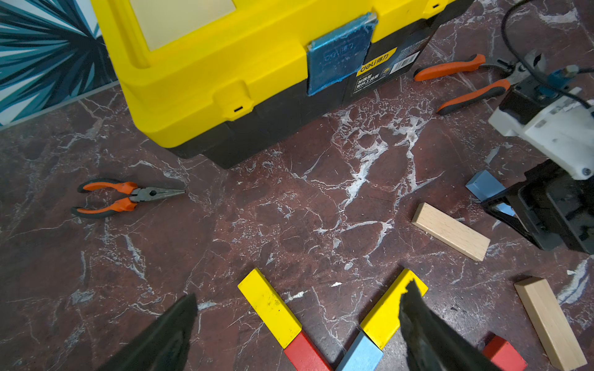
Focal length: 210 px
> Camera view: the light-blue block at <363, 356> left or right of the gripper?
Right
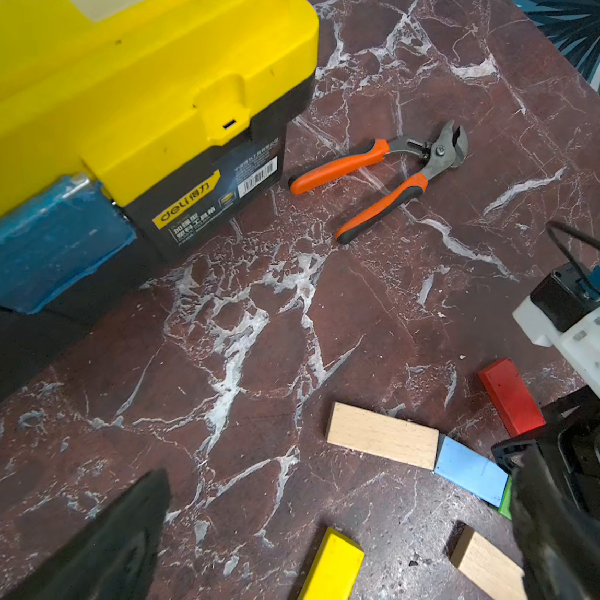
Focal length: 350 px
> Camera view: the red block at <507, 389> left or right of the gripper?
Right
